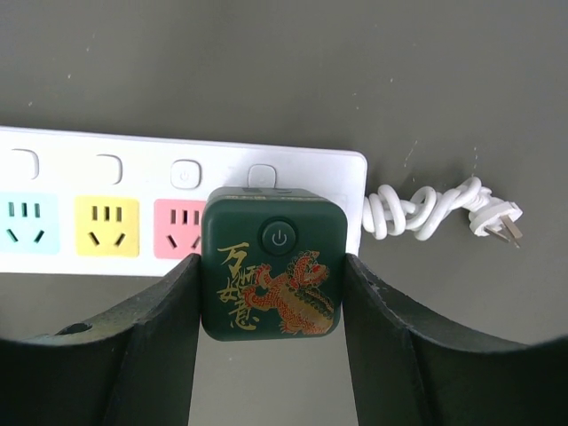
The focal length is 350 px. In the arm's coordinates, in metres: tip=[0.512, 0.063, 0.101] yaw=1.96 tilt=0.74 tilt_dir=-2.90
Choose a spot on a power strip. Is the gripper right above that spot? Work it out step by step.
Power strip: at (106, 169)
Going straight down, the gripper lands at: (275, 263)
Gap right in the picture: about -0.084 m
Gap up in the picture: about 0.039 m
Picture right, in the arm's axes = (cos(yaw), sin(yaw)) = (cos(1.96), sin(1.96)) = (-0.379, 0.925)
Picture up, in the arm's axes = (-sin(yaw), cos(yaw)) = (-0.925, -0.379)
Move = gap right * picture right + gap up * picture up = -0.084 * (-0.379, 0.925) + 0.039 * (-0.925, -0.379) = (-0.004, -0.092) m
Target = tip + move = (0.512, 0.063) + (-0.004, -0.092) = (0.508, -0.029) m
Length of the move = sqrt((-0.004)^2 + (-0.092)^2) = 0.092 m
Lined up (within 0.02 m)? 0.092 >= 0.02, so no
